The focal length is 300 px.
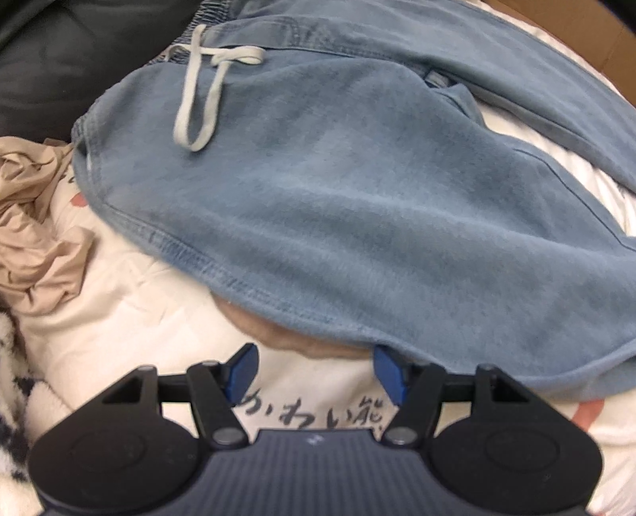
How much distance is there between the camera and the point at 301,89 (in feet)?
0.63

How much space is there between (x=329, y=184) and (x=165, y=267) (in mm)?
132

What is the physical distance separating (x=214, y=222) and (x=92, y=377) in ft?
0.56

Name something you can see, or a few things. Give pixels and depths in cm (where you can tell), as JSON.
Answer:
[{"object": "pale blue denim trousers", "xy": [338, 190], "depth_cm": 18.2}, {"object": "crumpled beige garment", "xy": [35, 226]}, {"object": "cream printed bedspread", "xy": [131, 301], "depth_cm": 19.9}, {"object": "white drawstring", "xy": [198, 99], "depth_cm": 20.0}]

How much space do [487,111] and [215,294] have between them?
0.926 ft

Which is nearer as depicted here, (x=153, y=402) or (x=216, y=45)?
(x=153, y=402)

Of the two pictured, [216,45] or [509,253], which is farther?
[216,45]

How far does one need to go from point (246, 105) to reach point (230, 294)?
0.494 feet

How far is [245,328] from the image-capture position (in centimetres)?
18.5

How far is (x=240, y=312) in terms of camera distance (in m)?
0.19

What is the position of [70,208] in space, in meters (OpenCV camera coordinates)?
(-0.245, -0.081, 0.221)

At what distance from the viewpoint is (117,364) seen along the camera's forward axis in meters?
0.19

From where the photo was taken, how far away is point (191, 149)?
7.91 inches

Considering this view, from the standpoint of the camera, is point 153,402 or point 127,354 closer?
point 153,402

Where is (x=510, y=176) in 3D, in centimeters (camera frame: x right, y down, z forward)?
(14.5, -8.1, 16.4)

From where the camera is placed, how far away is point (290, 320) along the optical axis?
16.7 cm

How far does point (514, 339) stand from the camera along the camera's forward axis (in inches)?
5.97

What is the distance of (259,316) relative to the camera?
0.18 m
